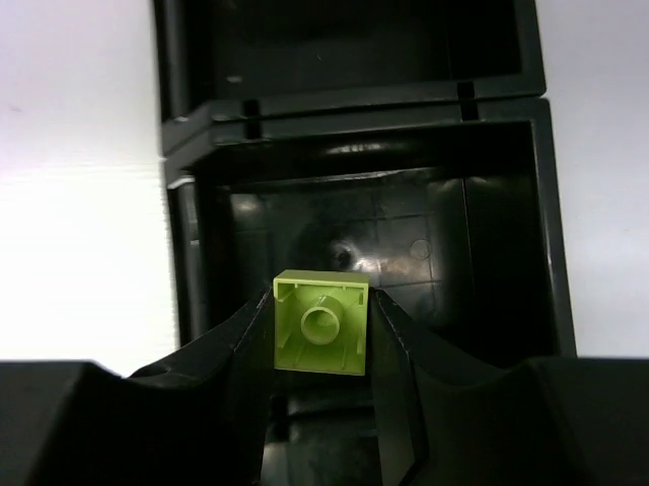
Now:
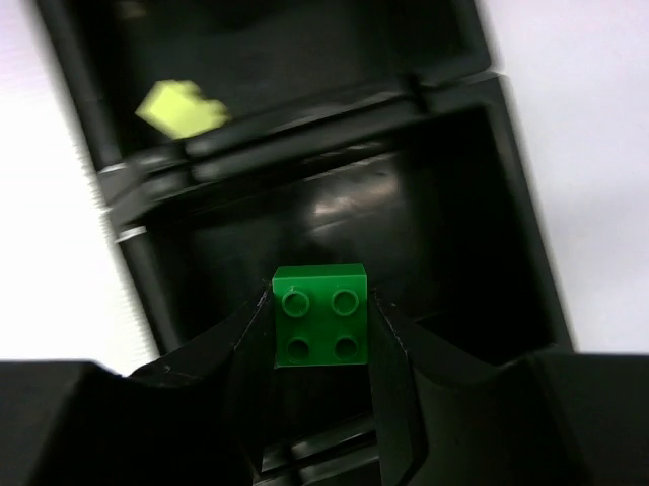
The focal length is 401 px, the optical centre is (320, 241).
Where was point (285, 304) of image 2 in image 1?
moved
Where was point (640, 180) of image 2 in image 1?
out of view
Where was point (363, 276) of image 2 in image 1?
moved
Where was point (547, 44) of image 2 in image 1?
[623, 294]
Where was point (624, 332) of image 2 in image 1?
out of view
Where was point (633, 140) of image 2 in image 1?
out of view
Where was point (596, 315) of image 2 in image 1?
out of view
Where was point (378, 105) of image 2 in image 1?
moved
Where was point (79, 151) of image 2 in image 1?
[173, 308]
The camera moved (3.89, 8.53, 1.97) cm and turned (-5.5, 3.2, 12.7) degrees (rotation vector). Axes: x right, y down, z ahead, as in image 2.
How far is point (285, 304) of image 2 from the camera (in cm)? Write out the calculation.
In image 1: it moved, so can't triangulate
Depth: about 13.3 cm
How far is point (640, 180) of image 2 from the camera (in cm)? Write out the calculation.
In image 1: out of view, so can't triangulate
Depth: about 24.2 cm
